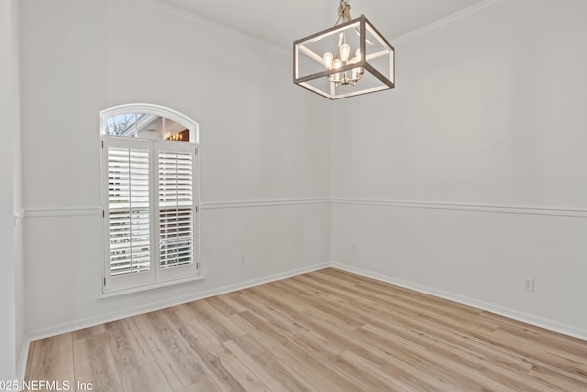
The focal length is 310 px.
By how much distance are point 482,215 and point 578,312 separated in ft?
3.75

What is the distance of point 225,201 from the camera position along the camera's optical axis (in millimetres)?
3813

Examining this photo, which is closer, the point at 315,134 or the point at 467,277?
the point at 467,277

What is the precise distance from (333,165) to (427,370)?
10.9ft

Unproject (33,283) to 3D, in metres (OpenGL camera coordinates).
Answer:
(-2.21, -0.74, -2.67)

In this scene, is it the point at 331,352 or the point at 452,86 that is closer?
the point at 331,352

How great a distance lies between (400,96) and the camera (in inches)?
158

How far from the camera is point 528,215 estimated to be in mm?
2980

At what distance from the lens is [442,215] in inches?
143

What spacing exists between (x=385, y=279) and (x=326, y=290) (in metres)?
0.91

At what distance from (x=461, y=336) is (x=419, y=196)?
1.70 meters

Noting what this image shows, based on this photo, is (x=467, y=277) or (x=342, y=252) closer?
(x=467, y=277)

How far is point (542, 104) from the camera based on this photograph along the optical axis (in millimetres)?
2865

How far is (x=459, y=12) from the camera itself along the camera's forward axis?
3378 millimetres

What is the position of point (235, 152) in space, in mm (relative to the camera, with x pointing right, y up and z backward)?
(-730, 547, -3885)

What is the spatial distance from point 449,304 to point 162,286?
316 centimetres

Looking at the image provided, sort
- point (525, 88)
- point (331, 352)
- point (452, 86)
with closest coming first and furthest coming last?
point (331, 352) < point (525, 88) < point (452, 86)

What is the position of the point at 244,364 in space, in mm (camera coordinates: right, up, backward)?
(-366, -1259, -2319)

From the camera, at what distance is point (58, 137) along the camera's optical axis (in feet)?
9.06

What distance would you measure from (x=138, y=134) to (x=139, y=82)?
1.75 ft

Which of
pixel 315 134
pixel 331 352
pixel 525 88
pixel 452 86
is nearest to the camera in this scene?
pixel 331 352

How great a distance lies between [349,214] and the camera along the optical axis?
477 cm

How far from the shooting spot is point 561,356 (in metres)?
2.38
